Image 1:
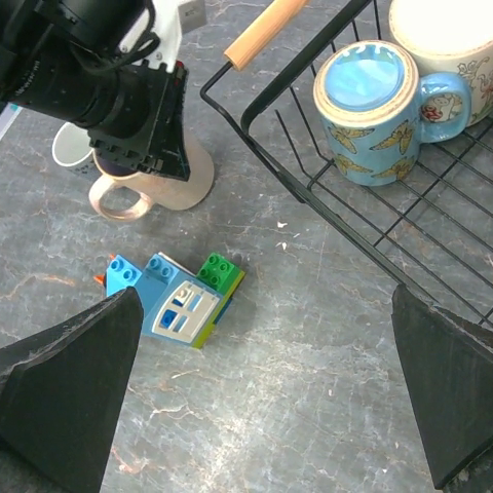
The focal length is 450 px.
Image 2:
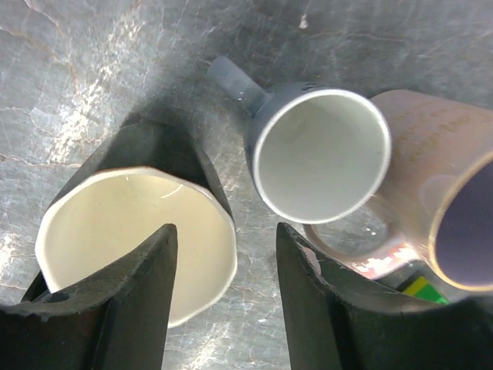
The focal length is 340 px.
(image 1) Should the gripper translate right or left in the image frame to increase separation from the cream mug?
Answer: Left.
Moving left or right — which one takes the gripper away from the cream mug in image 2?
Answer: Left.
